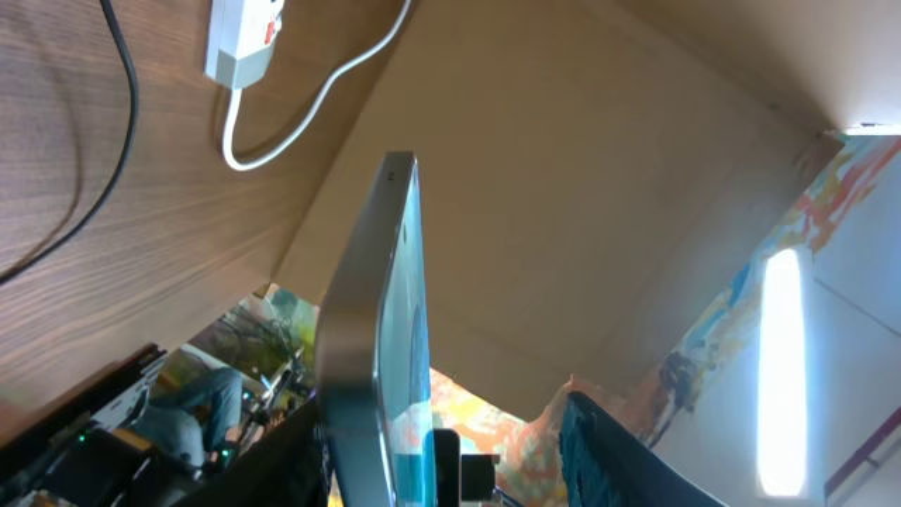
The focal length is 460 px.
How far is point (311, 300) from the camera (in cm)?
96.8
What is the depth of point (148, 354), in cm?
56.6
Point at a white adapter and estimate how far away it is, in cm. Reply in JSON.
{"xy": [240, 33], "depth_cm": 32.3}
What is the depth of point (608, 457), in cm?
6.7
